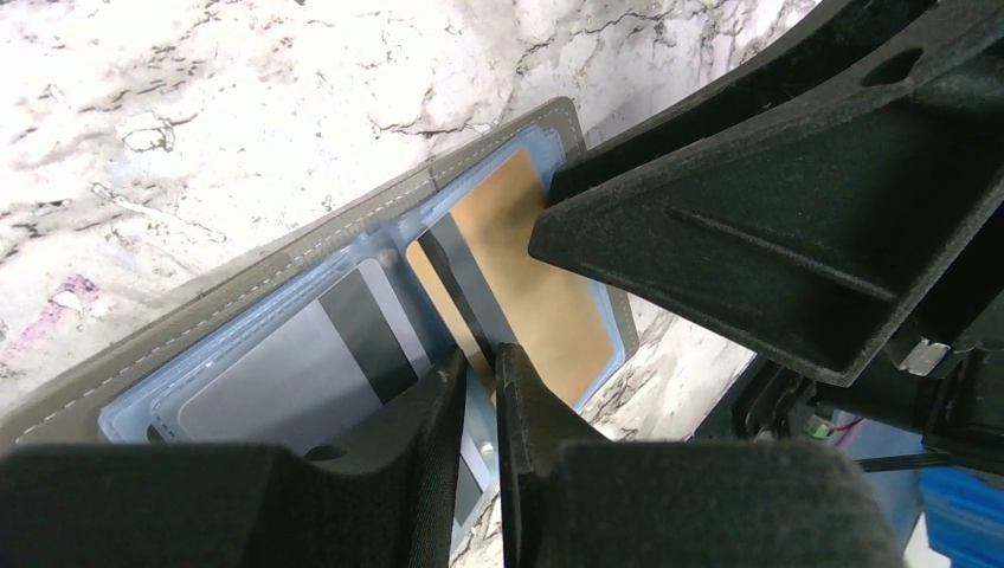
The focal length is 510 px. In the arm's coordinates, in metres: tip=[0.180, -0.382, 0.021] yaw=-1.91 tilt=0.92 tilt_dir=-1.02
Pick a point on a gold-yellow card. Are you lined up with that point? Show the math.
Gold-yellow card: pixel (533, 284)
Going straight down, the gripper lands at: (461, 345)
Error right in the image ≈ 0.022 m
Error up in the image ≈ 0.017 m
Image right, in the arm's axes = (cos(yaw), sin(yaw)) = (cos(-1.91), sin(-1.91)) = (-0.333, -0.943)
Image up, in the arm's axes = (-sin(yaw), cos(yaw)) = (0.943, -0.333)
Move = error right × image right + error up × image up = 0.022 × (-0.333, -0.943) + 0.017 × (0.943, -0.333) = (0.009, -0.026) m
New position = tip + move = (0.180, -0.382) + (0.009, -0.026) = (0.189, -0.408) m
Distance to move = √(0.009² + (-0.026)²) = 0.028 m
Lined up (within 0.02 m)? 0.028 ≥ 0.02, so no
